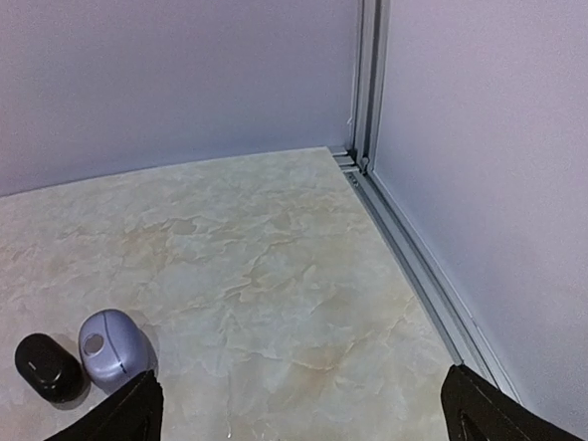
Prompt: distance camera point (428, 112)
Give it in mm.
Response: 314

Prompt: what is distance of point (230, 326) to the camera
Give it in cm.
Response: 23.6

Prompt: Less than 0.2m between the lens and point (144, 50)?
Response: No.

